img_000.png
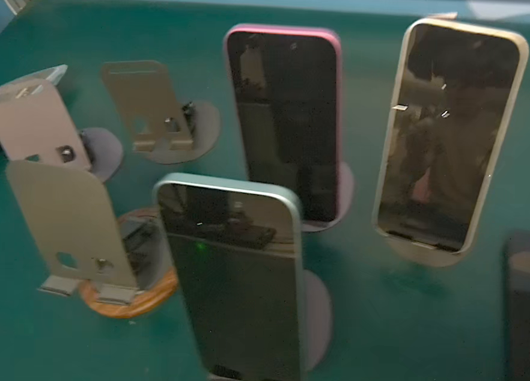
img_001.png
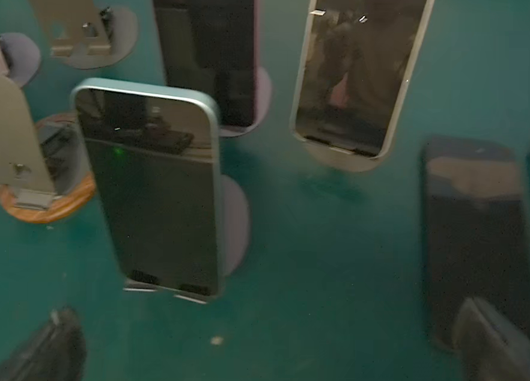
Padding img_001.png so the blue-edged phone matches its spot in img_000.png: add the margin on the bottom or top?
top
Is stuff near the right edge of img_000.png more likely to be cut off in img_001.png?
no
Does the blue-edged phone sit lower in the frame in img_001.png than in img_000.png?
no
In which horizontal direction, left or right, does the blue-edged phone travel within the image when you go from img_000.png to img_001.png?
left
